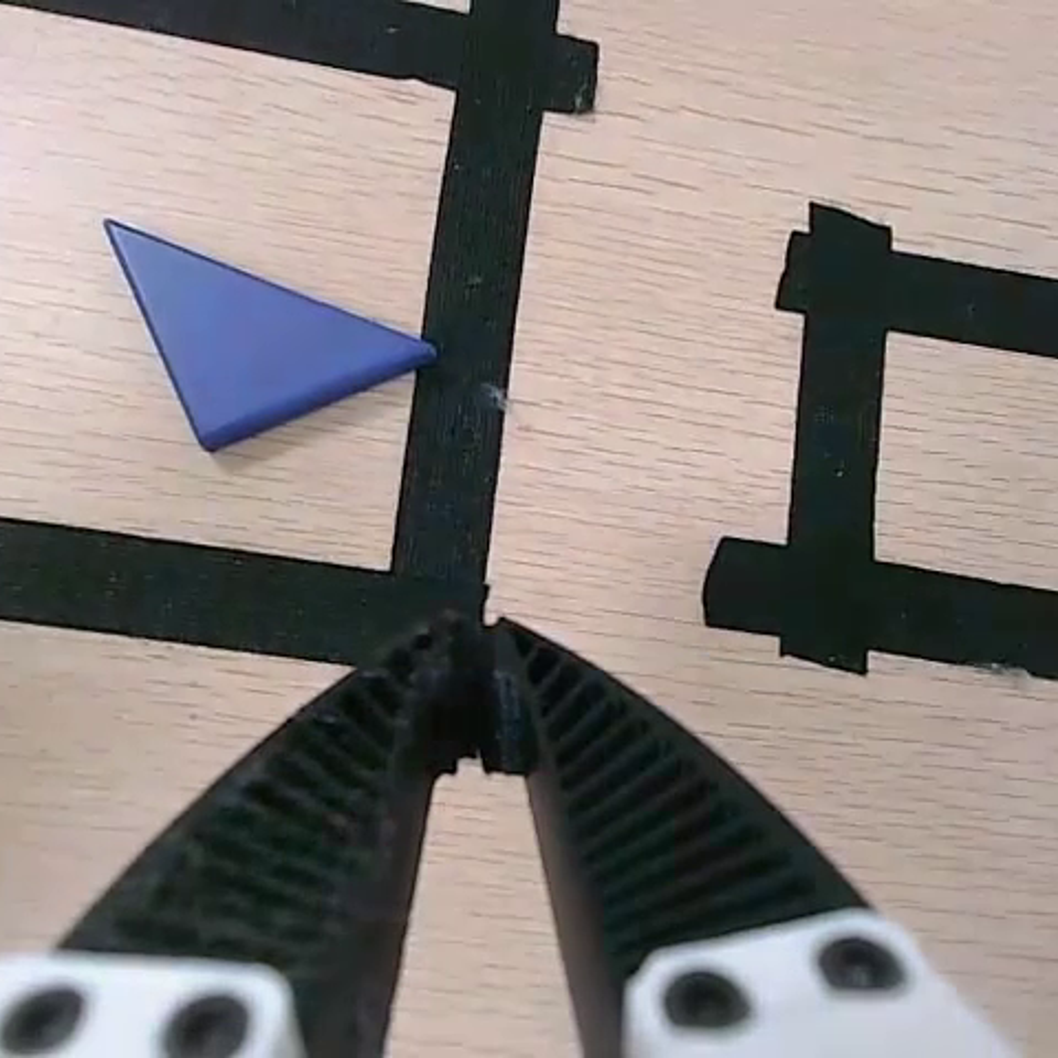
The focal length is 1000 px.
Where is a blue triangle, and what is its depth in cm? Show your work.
Pixel: (261, 344)
Endpoints: (207, 451), (272, 282)
Size in pixels = sqrt((272 - 207)**2 + (451 - 282)**2) = 181 px
Physical size ~ 3.4 cm
Depth = focal length * physical size / size in pixels = 1000 * 3.4 / 181 = 18.8 cm
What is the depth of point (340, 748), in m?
0.106
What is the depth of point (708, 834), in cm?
9.4
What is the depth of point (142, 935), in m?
0.081
